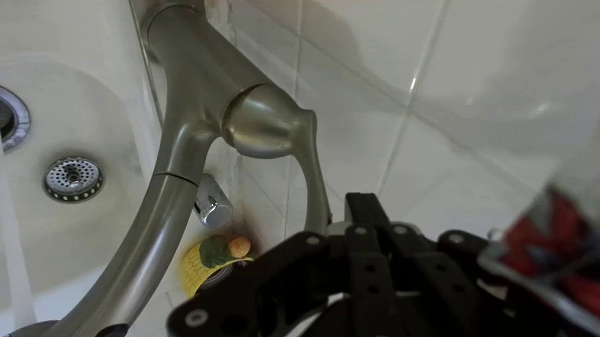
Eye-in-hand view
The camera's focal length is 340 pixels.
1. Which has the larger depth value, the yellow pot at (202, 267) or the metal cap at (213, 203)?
The yellow pot.
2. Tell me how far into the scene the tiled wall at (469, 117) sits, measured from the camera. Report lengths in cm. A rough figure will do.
About 17 centimetres.
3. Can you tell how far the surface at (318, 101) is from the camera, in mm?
About 273 millimetres.
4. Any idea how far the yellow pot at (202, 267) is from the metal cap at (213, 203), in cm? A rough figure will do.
About 13 centimetres.
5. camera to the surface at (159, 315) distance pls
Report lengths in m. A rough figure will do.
About 0.60 metres.
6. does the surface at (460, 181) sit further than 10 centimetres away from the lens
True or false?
True.
